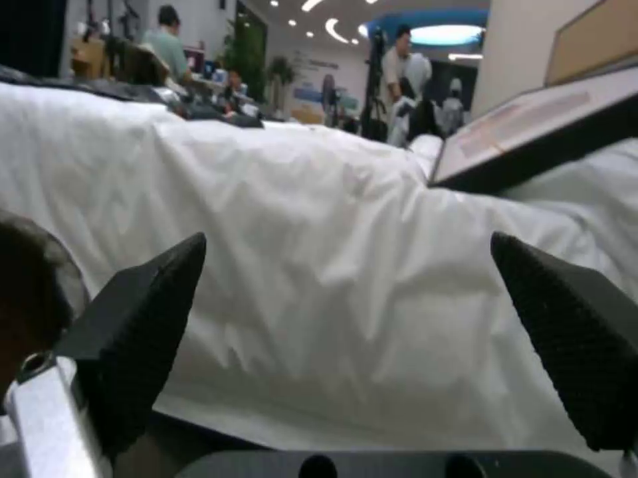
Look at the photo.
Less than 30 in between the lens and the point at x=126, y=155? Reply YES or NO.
YES
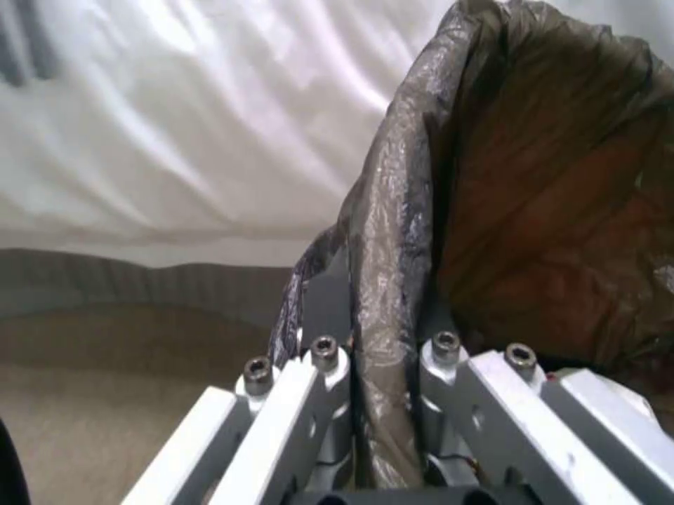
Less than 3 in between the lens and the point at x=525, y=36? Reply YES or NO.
NO
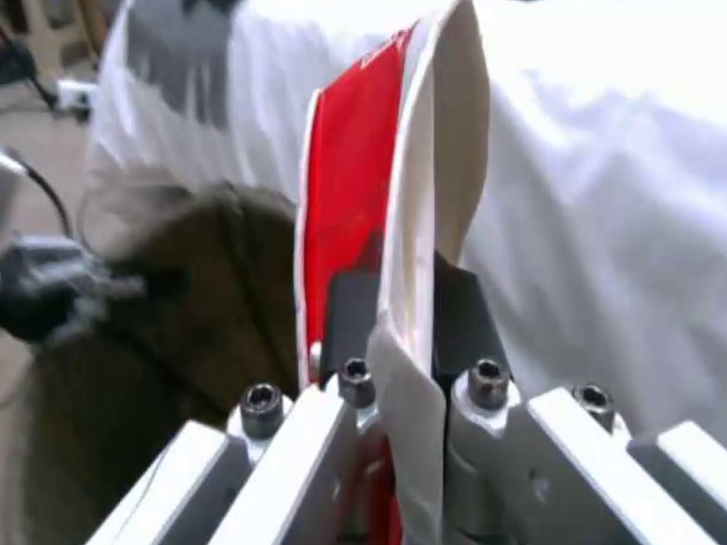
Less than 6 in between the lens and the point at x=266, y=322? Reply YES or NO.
NO
